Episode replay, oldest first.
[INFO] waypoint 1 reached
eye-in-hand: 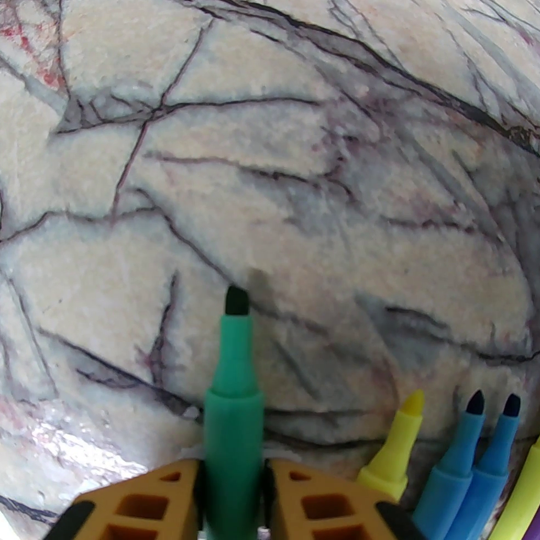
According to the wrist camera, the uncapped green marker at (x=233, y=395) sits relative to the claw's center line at 2cm up.
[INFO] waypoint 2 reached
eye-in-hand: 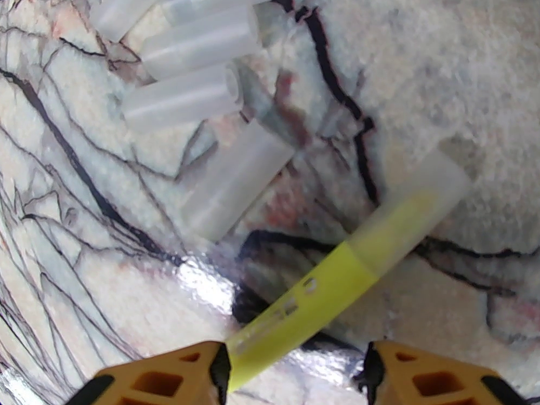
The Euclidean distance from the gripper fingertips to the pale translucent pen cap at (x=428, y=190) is 5cm.
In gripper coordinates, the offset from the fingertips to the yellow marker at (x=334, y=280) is 1cm to the right, 1cm up and 1cm forward.
